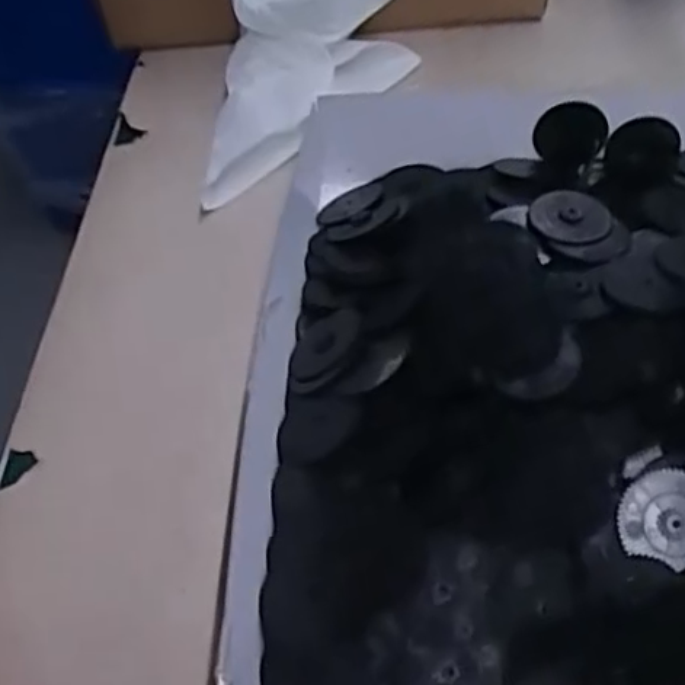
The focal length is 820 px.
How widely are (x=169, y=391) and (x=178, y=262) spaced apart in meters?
0.070

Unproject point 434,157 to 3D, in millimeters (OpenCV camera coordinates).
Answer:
(35, -71, 313)

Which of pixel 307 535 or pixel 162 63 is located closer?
pixel 307 535

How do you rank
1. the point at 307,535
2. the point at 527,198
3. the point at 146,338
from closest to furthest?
the point at 307,535 < the point at 527,198 < the point at 146,338

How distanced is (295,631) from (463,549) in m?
0.047

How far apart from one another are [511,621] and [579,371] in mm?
69

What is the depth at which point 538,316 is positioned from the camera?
0.781 ft

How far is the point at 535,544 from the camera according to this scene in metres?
0.208

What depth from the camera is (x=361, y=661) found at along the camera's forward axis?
0.206 meters

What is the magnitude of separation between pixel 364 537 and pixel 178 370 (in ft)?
0.582

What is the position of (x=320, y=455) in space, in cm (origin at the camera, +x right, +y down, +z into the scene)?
(-0.6, 3.1, 22.6)

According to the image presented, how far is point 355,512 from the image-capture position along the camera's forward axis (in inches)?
8.62

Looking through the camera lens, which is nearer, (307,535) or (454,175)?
(307,535)

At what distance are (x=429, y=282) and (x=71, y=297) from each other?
17.6 cm

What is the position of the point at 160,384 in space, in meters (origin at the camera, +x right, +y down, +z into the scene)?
(-0.082, 0.019, 0.376)

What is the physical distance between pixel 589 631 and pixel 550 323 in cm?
8.4

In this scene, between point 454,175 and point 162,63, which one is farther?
point 162,63

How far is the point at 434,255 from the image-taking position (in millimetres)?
264

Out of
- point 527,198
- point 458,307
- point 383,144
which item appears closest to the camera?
point 458,307

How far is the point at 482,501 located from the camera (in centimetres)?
21.5

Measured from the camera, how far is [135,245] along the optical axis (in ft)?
1.106

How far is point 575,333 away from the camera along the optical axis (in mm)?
234

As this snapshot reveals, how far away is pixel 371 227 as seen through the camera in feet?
0.930
